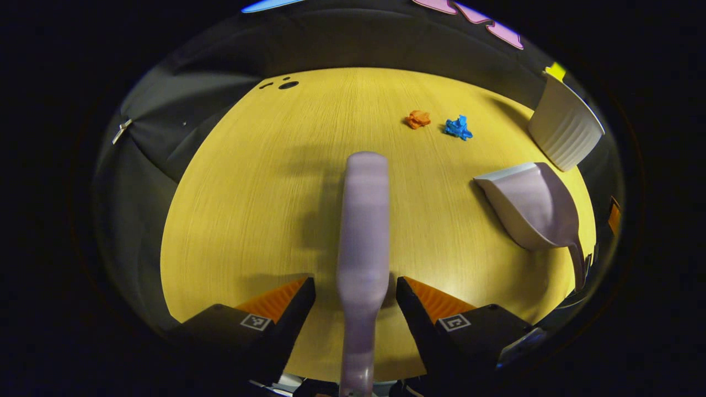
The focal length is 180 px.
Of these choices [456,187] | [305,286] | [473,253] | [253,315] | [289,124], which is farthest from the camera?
[289,124]

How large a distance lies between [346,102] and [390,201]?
223 millimetres

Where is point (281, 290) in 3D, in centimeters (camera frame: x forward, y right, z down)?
(10.9, -5.3, 7.6)

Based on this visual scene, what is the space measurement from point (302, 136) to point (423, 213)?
0.659 ft

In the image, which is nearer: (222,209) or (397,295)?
(397,295)

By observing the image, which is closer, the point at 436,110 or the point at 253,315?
the point at 253,315

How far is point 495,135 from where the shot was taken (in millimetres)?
237

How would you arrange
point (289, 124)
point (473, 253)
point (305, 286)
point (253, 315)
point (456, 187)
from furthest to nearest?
point (289, 124) > point (456, 187) > point (473, 253) > point (305, 286) > point (253, 315)

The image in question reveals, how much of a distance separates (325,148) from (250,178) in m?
0.111

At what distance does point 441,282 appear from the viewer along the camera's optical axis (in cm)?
14.4

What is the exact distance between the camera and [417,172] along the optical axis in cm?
20.1

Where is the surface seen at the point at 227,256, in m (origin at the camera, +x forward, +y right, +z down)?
(0.160, -0.148, 0.073)

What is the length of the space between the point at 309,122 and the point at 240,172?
137 mm

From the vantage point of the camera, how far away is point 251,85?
369 mm

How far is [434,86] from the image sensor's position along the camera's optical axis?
0.310 metres

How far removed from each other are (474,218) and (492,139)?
7.92 inches

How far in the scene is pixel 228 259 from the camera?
158mm

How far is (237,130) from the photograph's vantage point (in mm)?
258

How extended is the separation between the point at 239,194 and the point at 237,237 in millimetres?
66

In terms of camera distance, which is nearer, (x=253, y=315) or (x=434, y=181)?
(x=253, y=315)

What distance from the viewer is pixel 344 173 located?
0.202 meters

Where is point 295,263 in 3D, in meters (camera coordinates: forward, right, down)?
(0.159, -0.057, 0.070)

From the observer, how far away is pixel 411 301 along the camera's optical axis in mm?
103
